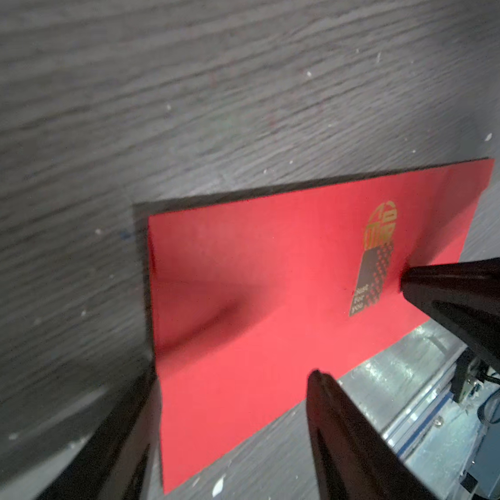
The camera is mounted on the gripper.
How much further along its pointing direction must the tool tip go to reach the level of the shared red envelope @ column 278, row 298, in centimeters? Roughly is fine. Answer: roughly 3 centimeters
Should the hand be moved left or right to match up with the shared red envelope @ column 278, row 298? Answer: right
